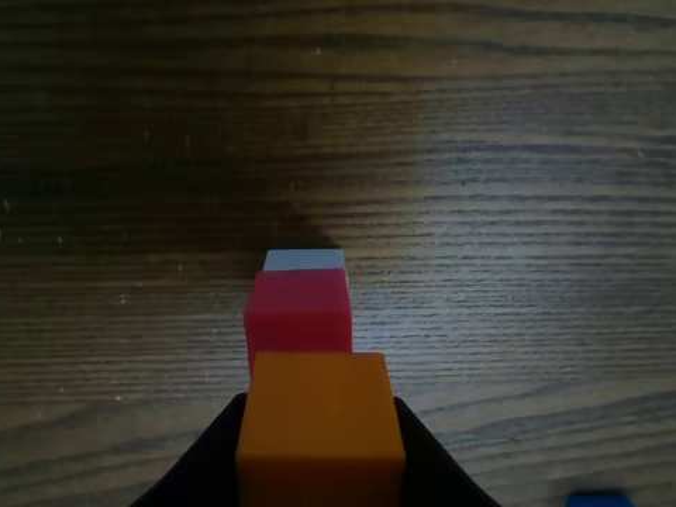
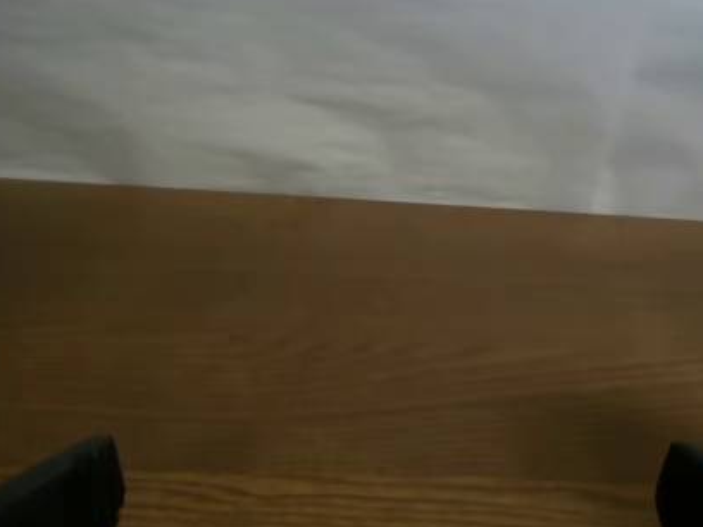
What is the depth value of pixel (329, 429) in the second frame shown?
0.341 m.
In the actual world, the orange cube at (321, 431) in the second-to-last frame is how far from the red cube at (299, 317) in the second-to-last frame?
0.040 m.
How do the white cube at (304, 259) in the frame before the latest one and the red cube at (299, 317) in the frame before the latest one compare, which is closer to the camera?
The red cube.
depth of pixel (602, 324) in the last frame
0.446 m.
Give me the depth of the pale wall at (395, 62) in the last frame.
0.578 m.
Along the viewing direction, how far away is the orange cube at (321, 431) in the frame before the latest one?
0.073 m.
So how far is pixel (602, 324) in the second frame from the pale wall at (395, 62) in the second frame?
0.331 m.
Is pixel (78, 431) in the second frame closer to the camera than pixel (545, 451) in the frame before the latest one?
No.
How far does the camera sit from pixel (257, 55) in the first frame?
0.138 m.
